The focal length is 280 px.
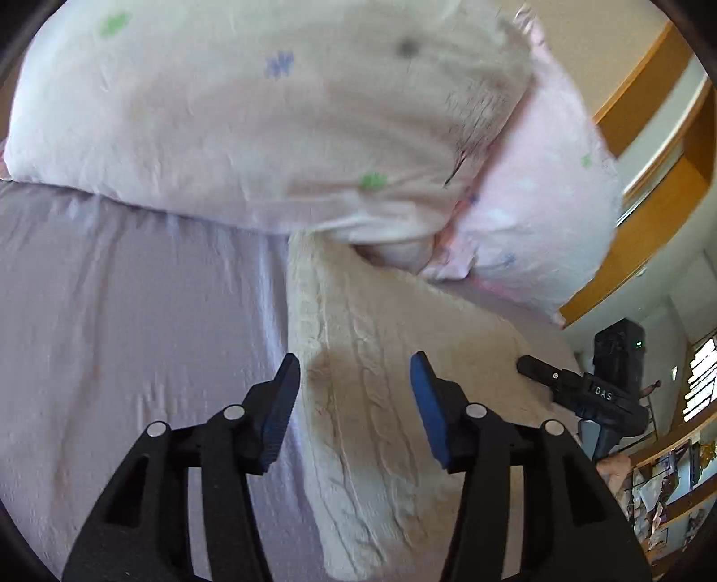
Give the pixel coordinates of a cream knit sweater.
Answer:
(377, 403)

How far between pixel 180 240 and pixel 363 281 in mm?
141

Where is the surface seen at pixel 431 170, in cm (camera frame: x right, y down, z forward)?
(6.6, -10.9, 22.3)

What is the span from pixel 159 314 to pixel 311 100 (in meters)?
0.160

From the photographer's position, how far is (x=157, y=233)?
0.156 metres

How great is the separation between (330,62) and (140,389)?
8.62 inches

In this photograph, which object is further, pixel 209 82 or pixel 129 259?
pixel 129 259

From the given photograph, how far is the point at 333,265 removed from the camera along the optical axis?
0.205 m

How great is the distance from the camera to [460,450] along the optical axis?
0.214 ft

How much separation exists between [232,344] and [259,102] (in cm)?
14.7

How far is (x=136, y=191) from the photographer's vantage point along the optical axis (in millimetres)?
131

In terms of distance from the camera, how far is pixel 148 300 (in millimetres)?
128

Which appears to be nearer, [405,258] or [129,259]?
[129,259]

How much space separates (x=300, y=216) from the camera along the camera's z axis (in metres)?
0.197

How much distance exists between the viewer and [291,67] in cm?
12.3

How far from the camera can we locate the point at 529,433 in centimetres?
6.8

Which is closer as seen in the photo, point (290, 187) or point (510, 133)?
point (290, 187)

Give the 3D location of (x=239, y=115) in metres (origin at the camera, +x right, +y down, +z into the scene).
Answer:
(-0.071, -0.106, 0.129)
